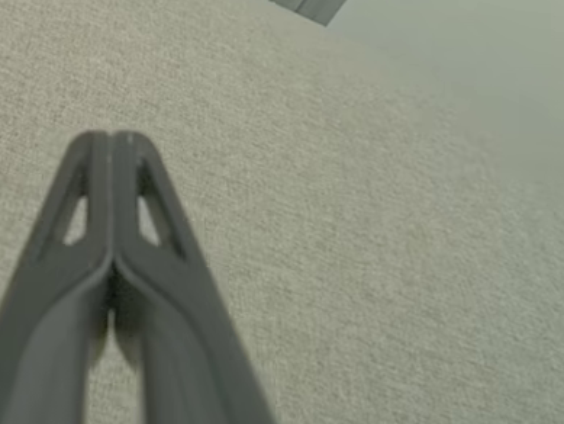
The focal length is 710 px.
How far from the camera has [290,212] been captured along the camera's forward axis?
0.971 ft

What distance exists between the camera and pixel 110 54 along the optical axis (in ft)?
0.985

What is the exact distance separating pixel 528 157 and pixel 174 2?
0.815ft

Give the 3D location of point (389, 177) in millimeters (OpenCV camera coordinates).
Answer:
(50, -18, 358)

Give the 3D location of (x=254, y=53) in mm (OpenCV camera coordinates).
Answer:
(-12, -85, 377)

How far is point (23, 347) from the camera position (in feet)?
0.208

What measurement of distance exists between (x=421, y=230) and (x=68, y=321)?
11.25 inches

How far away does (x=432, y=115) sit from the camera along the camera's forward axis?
17.87 inches

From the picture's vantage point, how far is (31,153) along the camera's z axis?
0.234 metres

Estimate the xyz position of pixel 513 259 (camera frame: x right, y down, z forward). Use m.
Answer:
(0.105, 0.019, 0.371)

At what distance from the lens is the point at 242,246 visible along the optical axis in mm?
266

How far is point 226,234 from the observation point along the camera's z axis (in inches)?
10.42

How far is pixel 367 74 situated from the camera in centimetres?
44.7

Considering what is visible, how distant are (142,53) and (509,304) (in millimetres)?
190

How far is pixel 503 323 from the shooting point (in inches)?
12.92

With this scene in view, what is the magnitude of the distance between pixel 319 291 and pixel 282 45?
18.3 cm
